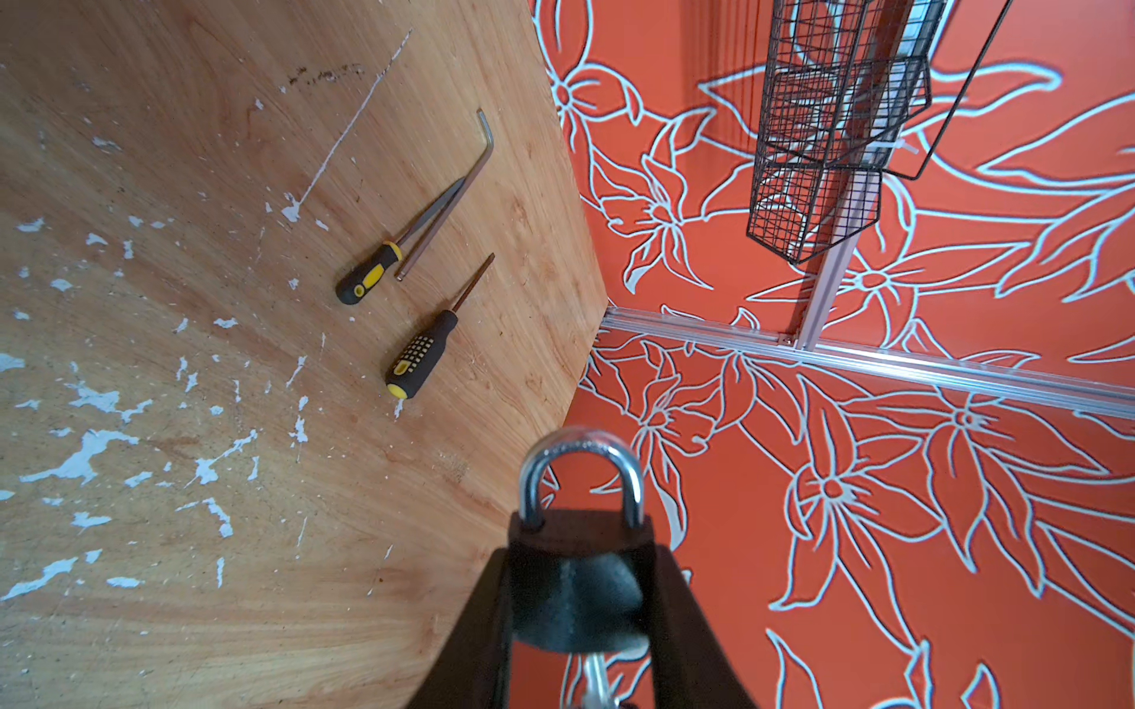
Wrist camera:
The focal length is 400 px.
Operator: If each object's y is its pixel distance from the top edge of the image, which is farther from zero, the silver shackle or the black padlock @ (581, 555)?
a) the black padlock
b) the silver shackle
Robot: a
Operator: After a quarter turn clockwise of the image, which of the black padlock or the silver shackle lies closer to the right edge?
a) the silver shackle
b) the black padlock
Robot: a
